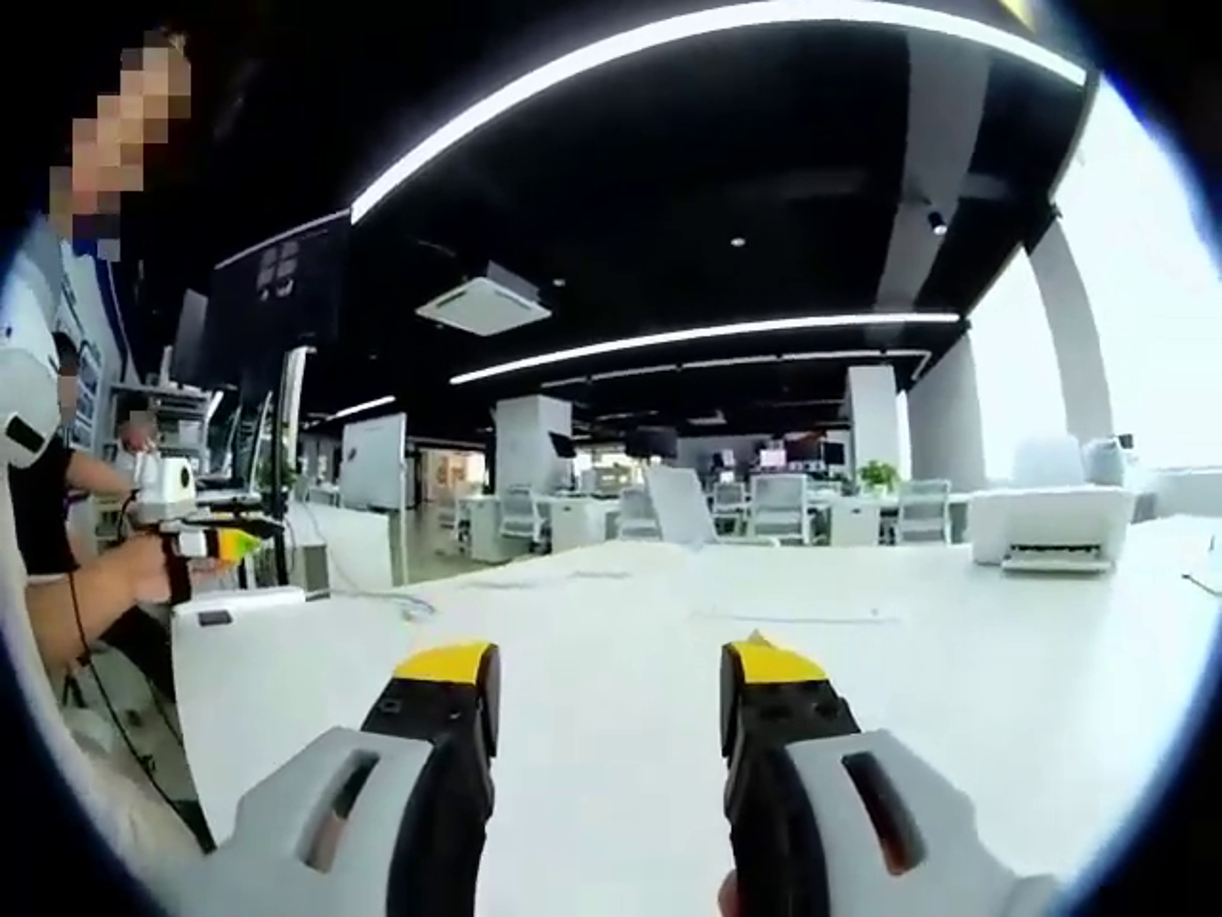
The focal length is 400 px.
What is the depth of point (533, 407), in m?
4.97
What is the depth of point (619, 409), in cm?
519.6
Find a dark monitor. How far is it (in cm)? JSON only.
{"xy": [652, 440], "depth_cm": 461.9}
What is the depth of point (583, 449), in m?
5.32
